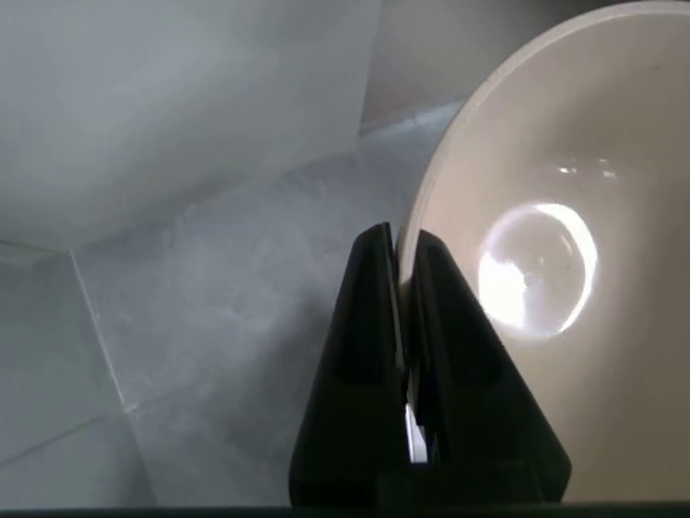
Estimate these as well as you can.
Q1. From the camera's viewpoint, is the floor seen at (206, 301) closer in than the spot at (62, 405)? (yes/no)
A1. no

